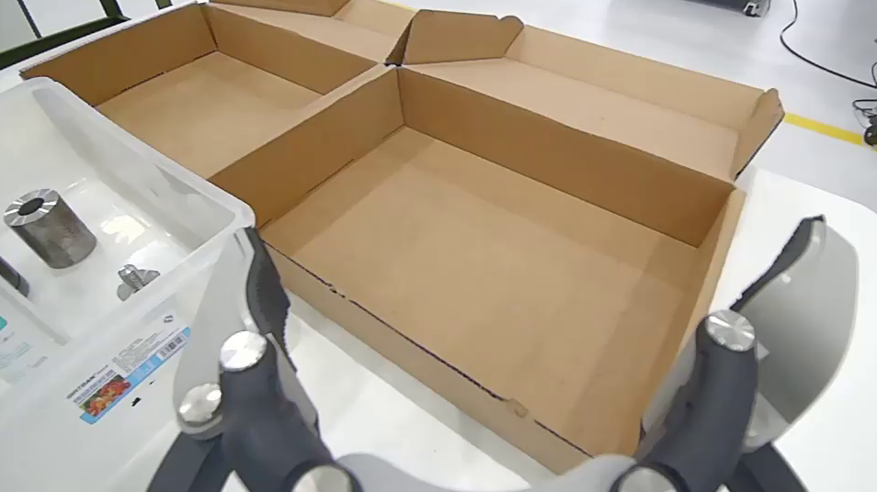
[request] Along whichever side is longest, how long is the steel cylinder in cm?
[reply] 6.3
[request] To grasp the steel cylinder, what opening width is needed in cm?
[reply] 3.9
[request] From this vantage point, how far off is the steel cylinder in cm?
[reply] 30.5
